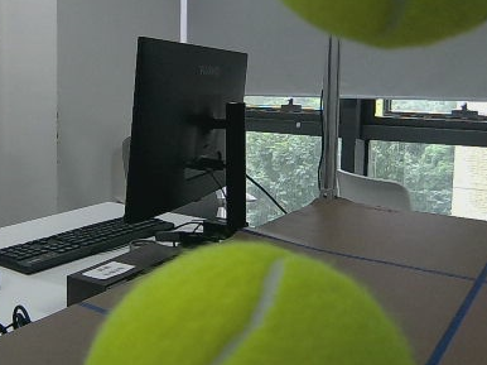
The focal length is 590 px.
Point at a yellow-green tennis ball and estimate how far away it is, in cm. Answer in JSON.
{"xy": [241, 334], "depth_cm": 8.4}
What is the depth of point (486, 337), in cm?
65.5
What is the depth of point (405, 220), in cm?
117.7
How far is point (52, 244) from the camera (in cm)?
126.8
